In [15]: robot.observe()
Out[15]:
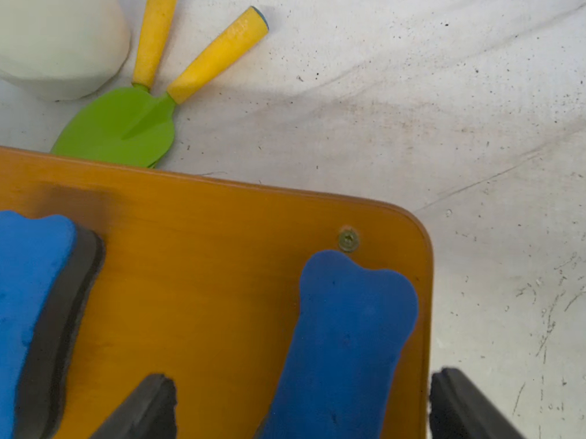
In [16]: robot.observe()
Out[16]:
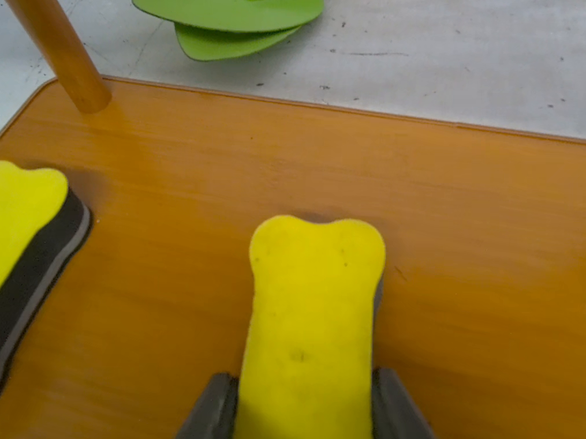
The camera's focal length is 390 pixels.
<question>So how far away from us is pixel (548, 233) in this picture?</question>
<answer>0.128 meters, roughly.</answer>
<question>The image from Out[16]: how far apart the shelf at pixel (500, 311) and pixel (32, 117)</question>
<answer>0.196 meters or so.</answer>
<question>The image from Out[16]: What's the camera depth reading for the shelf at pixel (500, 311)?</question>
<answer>0.118 meters or so.</answer>
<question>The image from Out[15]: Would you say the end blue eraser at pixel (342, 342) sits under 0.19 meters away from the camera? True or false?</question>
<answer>True.</answer>
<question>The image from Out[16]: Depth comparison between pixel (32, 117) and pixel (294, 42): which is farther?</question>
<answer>That's pixel (294, 42).</answer>
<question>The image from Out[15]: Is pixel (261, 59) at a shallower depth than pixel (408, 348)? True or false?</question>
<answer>False.</answer>
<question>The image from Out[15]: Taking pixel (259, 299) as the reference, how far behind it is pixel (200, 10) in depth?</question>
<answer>Looks like 0.217 meters.</answer>
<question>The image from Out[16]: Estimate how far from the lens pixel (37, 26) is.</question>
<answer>It's roughly 0.136 meters from the lens.</answer>
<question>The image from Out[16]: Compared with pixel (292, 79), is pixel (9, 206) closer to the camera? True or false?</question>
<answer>True.</answer>
